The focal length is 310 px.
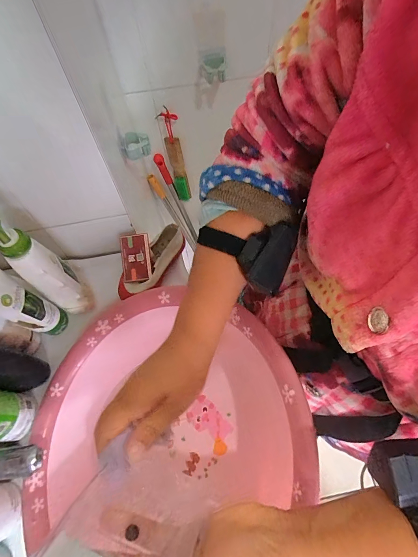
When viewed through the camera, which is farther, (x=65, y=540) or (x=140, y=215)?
(x=140, y=215)

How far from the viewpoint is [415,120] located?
17.5 centimetres

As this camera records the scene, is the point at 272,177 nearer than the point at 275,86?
No

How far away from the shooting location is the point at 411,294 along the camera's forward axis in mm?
193

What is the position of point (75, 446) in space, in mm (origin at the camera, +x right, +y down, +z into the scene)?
(-201, 253, 487)

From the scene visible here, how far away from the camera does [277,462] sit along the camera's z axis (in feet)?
1.429

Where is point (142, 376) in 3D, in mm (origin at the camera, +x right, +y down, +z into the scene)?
(-63, 92, 298)

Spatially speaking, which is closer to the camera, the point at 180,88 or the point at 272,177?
the point at 272,177

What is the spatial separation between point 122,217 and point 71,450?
14.52 inches

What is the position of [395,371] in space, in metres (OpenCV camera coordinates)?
(0.147, 0.073, 0.243)

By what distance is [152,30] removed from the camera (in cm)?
70.3

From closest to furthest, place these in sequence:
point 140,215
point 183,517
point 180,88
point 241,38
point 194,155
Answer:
point 183,517 < point 241,38 < point 180,88 < point 194,155 < point 140,215

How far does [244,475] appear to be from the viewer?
17.31 inches

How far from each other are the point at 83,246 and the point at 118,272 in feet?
0.260

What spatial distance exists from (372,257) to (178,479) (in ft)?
1.431

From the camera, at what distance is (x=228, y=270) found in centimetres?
32.3

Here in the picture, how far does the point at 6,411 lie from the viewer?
1.385 ft

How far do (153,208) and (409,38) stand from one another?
2.766 ft

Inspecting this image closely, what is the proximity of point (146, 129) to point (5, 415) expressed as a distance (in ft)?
2.060

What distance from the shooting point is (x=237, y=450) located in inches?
18.01

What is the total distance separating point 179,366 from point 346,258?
181mm

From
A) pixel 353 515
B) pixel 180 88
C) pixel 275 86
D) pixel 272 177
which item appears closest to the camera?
pixel 353 515

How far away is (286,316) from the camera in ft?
1.359
